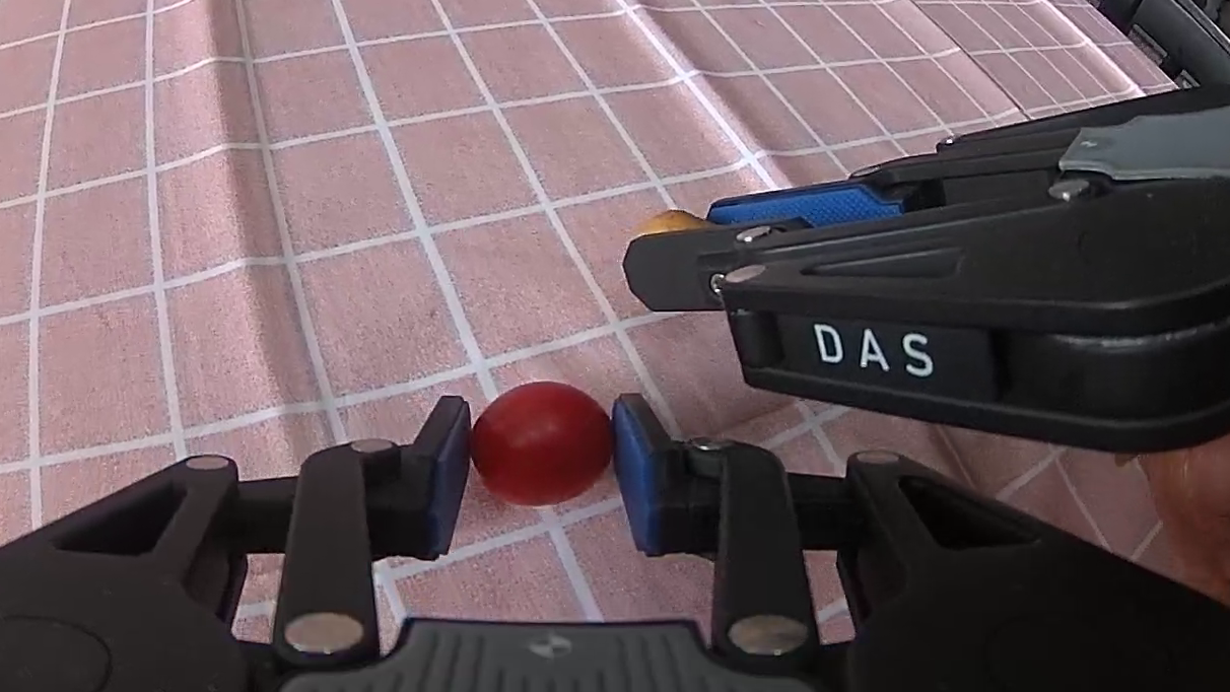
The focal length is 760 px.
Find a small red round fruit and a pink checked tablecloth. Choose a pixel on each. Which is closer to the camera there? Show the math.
Small red round fruit: at (541, 441), depth ≈ 14.1 cm
Pink checked tablecloth: at (242, 125), depth ≈ 23.4 cm
Comparison: 14.1 < 23.4
Closer to the camera: small red round fruit
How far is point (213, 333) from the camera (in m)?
0.184
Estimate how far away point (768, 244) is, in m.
0.133
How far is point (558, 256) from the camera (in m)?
0.221
